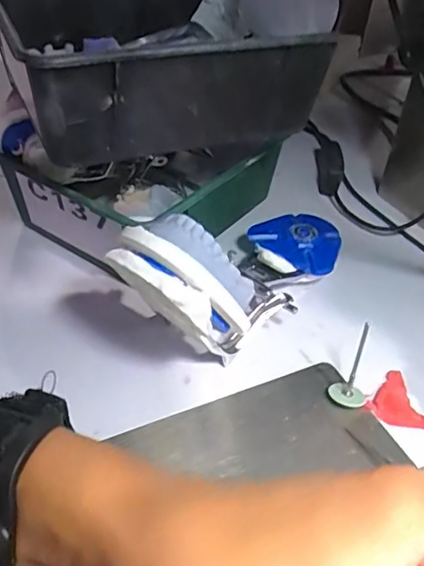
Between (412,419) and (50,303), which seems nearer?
(412,419)

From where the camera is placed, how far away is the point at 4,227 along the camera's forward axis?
0.400 meters

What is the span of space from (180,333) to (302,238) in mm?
109

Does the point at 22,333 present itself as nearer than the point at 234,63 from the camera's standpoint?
No

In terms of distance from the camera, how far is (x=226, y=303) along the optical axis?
250 mm

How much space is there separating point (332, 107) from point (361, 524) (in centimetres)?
53.6

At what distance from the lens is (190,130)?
29.0 centimetres

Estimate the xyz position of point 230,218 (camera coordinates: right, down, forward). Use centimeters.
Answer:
(1.4, -5.0, 41.3)

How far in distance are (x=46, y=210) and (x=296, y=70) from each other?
0.670ft

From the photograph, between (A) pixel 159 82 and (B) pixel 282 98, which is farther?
(B) pixel 282 98

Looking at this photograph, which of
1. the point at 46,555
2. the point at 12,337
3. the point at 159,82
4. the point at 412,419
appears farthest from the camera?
the point at 12,337

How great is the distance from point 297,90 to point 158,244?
5.06 inches

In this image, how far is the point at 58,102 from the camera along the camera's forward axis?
247 millimetres

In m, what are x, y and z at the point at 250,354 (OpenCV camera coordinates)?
(0.023, 0.043, 0.319)

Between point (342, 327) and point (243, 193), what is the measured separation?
12.9 centimetres

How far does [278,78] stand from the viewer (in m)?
0.286

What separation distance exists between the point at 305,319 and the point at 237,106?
139 mm

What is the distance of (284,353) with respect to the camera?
12.64 inches

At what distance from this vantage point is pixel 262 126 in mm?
309

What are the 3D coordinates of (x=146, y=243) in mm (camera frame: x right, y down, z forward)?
(-30, -18, 242)

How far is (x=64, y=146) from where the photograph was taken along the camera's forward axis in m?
0.263

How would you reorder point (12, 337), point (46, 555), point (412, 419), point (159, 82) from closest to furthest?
point (46, 555) < point (159, 82) < point (412, 419) < point (12, 337)

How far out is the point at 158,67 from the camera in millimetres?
250
